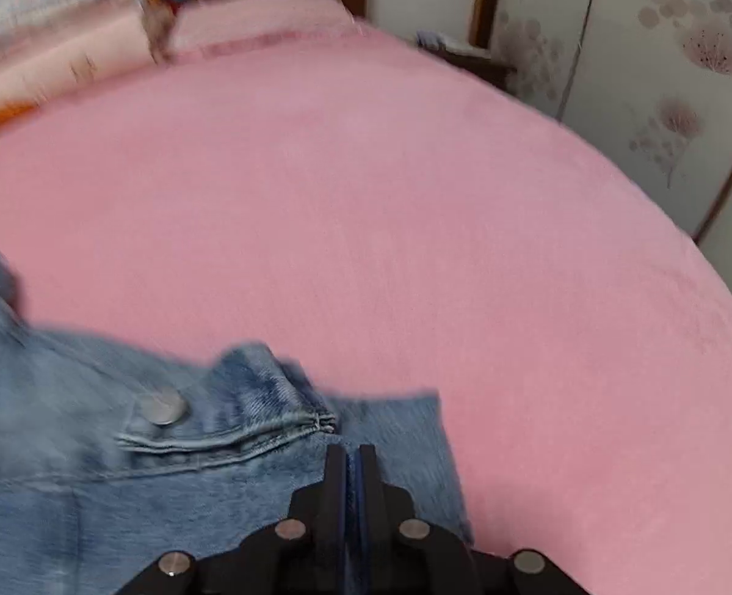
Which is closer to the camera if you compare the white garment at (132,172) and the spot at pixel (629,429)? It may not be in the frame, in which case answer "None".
None

